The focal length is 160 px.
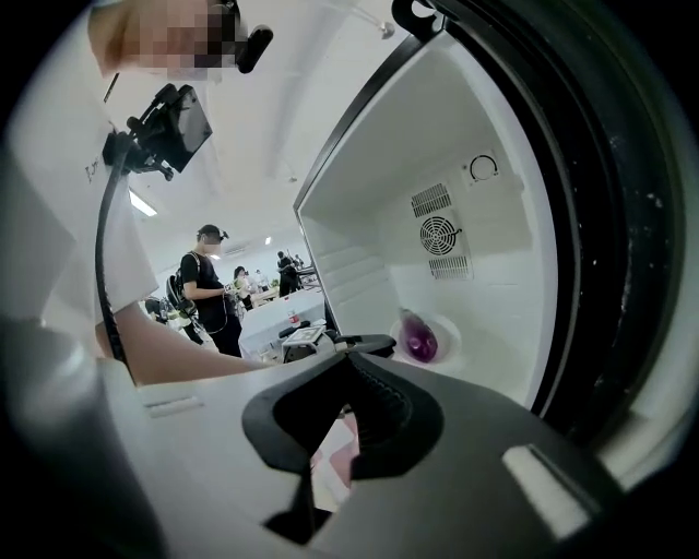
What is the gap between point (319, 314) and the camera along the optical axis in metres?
1.30

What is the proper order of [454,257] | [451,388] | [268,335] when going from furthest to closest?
[268,335], [454,257], [451,388]

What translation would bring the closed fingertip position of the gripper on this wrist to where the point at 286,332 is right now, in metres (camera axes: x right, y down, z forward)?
(-0.465, 0.363, 1.036)

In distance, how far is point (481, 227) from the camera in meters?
0.24

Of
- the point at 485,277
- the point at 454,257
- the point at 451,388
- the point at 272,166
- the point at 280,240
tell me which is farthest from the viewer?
the point at 280,240

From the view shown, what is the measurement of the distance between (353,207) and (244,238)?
4690 millimetres

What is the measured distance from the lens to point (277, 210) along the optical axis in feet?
13.04

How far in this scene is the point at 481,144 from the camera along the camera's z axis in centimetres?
18.0

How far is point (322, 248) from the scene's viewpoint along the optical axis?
0.39 metres

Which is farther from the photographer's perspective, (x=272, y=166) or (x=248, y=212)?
(x=248, y=212)

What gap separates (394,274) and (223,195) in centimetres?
482.0

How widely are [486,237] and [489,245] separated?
0.01m

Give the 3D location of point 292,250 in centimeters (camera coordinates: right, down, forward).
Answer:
(-172.6, -76.4, 469.8)

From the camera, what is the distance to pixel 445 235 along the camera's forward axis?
0.31 metres

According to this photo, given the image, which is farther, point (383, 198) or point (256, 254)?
point (256, 254)

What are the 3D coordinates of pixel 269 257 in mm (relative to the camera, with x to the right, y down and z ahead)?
(-2475, -586, 4713)

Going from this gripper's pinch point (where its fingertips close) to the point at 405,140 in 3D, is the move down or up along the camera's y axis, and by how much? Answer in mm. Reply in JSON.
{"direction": "up", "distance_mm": 230}

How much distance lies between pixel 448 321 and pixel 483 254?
0.19 meters

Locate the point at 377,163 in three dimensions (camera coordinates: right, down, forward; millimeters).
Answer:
(41, -173, 221)

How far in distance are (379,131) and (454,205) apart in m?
0.21

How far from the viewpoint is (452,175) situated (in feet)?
0.81

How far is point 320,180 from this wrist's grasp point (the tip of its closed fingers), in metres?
0.25

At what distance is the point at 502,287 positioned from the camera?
242 millimetres

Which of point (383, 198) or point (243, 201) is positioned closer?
point (383, 198)

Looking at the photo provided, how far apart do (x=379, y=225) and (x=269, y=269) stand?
4901mm

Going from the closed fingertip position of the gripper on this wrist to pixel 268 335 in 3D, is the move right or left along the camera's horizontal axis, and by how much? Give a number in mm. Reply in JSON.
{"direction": "left", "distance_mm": 637}

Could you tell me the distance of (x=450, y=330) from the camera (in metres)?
0.36
